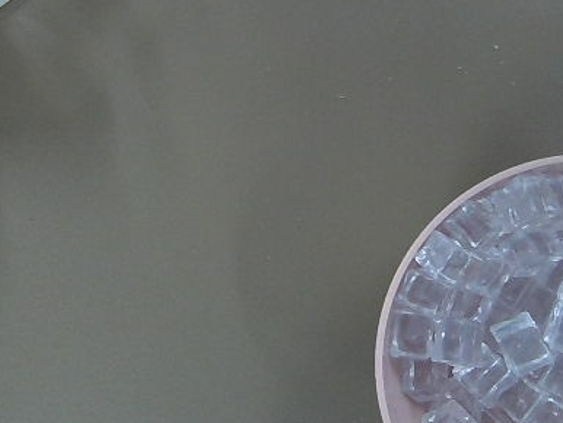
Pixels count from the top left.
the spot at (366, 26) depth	41.5 cm.
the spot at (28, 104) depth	43.8 cm.
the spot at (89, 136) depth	43.5 cm.
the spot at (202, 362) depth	43.1 cm.
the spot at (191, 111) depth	42.8 cm.
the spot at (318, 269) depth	42.2 cm.
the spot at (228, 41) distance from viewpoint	42.4 cm.
